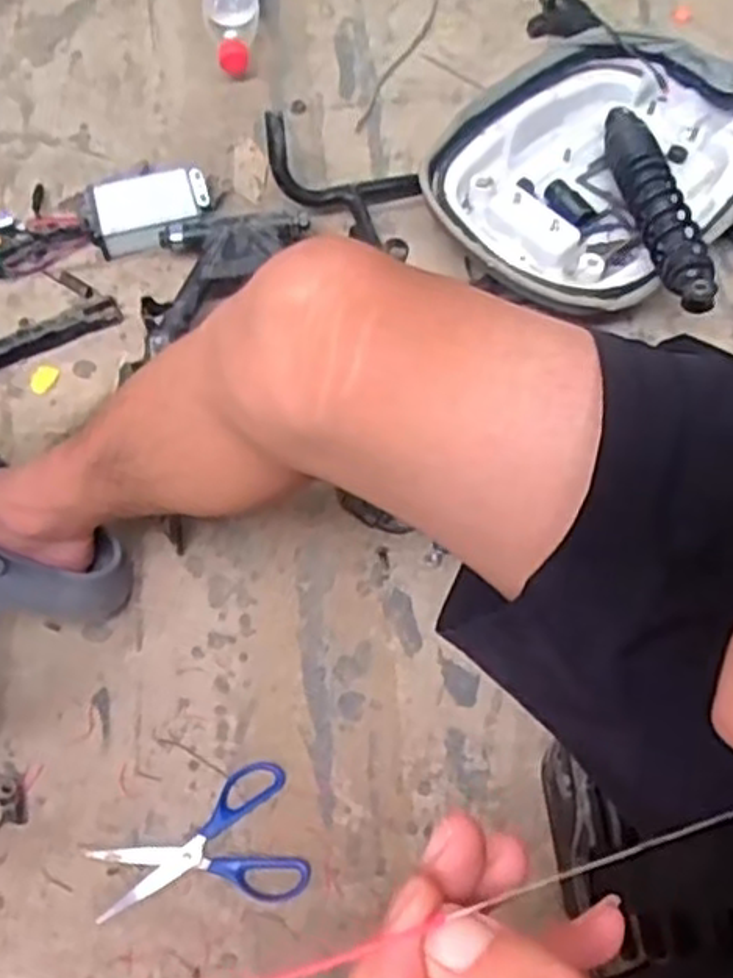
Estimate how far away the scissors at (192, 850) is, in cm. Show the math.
Opposite edges: (97, 918), (307, 886)
Actual span across the view: about 15.9 cm
Apparent span = sqrt((307 - 97)^2 + (918 - 886)^2) = 212 px
Focal length: about 920 px
Depth = focal length * actual span / apparent span = 920 * 15.9 / 212 = 69.0 cm
